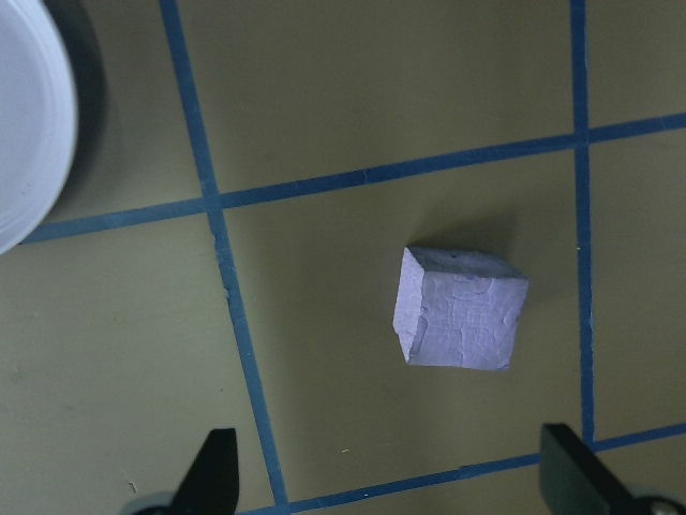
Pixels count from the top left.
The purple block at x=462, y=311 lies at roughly 298 millimeters from the camera.
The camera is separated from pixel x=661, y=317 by 376 millimeters.
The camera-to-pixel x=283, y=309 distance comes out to 342 millimeters.
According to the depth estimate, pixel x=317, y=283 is 340 millimeters from the camera.
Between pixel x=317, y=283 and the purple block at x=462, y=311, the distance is 100 millimeters.
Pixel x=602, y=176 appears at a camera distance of 340 millimeters.
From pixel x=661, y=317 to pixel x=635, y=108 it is 159 millimeters.
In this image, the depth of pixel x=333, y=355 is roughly 357 millimeters.
